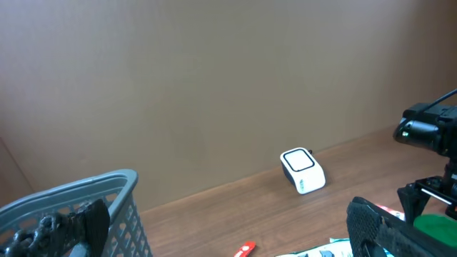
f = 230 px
Question: how much do we shift the wrist sideways to center the fingers on the blue-green packet at [338, 245]
(1) 210 mm left
(2) 210 mm right
Answer: 2

Question: How far must the jaws travel forward to reach the level of the blue-green packet at [338, 245]?
(1) 379 mm
(2) 225 mm
Answer: 2

